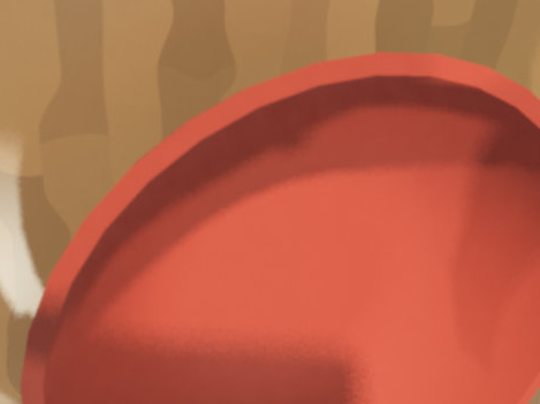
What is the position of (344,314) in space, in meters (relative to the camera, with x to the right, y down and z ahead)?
(0.016, 0.025, 0.137)

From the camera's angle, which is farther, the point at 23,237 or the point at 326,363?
the point at 326,363

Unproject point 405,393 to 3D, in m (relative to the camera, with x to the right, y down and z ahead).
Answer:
(0.031, 0.043, 0.140)

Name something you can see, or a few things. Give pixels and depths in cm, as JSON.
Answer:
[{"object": "bowl", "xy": [314, 291], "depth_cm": 13.1}]

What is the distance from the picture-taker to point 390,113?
10.7 cm

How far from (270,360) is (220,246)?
1.29 inches

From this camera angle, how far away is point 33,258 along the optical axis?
109mm

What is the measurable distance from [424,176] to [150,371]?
6.5 centimetres

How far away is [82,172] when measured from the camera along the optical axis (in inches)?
4.16

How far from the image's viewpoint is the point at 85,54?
0.320 ft

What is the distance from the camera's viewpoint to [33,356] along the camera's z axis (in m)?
0.08

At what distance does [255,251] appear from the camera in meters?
0.12

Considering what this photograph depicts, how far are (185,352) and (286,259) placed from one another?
28 millimetres

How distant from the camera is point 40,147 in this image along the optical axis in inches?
3.99

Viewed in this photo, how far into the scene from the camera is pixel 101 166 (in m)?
0.11

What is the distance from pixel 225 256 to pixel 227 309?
0.49 inches
